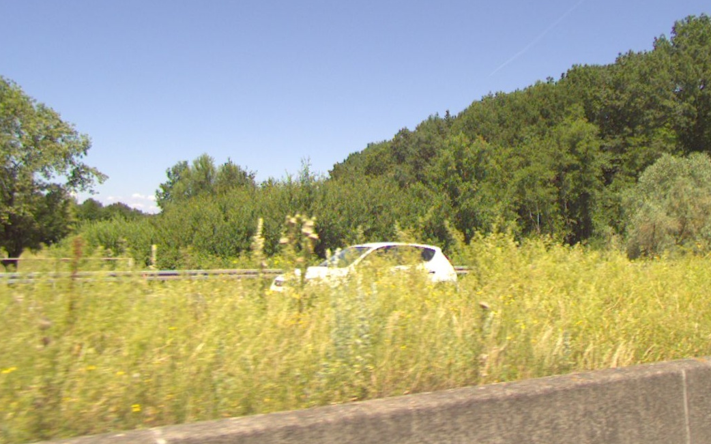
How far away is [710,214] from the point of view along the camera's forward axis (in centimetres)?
4647

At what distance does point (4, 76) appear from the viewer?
41851mm

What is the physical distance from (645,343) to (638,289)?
0.71m

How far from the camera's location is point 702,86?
7155 cm

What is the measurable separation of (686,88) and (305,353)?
80.0 meters

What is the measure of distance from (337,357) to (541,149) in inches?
2813

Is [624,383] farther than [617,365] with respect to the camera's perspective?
No

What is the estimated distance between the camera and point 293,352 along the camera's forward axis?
303cm

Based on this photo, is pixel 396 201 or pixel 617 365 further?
pixel 396 201

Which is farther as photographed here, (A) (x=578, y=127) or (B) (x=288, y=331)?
(A) (x=578, y=127)

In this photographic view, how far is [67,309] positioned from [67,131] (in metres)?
45.4

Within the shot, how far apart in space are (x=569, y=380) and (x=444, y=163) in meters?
41.5

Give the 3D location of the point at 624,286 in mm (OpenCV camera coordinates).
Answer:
(2088, 485, 5173)

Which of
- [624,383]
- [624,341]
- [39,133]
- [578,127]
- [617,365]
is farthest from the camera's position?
[578,127]

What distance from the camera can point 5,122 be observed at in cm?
3758

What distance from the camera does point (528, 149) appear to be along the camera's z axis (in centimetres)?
7674

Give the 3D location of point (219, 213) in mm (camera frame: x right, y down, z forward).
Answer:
(-7934, -442, 39447)

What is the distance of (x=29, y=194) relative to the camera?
128ft

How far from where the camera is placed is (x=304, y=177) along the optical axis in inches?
1600

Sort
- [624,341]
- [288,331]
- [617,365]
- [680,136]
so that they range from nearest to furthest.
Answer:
[617,365] → [288,331] → [624,341] → [680,136]

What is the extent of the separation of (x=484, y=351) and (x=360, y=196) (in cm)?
3909

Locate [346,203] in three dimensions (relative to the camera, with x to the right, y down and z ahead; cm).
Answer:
(-52, -104, 4016)

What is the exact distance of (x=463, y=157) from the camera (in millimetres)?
45135
